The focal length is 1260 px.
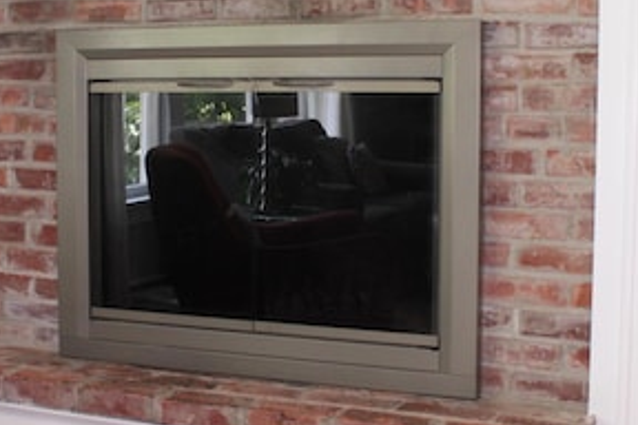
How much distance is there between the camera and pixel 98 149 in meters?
3.26

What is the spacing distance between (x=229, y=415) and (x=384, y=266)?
0.49 meters

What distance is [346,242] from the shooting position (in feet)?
9.78

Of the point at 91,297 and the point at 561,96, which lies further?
the point at 91,297

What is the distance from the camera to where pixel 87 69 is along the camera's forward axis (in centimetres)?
322

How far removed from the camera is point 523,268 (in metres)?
2.83

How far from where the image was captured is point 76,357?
3.28 m

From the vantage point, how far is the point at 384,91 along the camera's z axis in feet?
9.48

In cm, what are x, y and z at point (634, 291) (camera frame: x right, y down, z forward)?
(68, 17, 270)

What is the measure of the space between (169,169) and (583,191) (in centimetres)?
105

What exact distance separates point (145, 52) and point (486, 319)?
3.52ft

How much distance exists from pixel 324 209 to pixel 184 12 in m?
0.62

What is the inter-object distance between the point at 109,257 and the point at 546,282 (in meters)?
1.15

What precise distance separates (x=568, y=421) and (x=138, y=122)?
4.28 feet

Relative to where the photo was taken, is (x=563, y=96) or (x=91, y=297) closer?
(x=563, y=96)

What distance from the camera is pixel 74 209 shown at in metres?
3.26

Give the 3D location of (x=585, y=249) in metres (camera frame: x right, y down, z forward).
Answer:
(0.59, 0.08, 2.77)

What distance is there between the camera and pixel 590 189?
2761 millimetres

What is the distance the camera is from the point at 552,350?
2819mm

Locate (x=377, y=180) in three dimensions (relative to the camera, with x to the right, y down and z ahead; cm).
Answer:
(14, -8, 292)
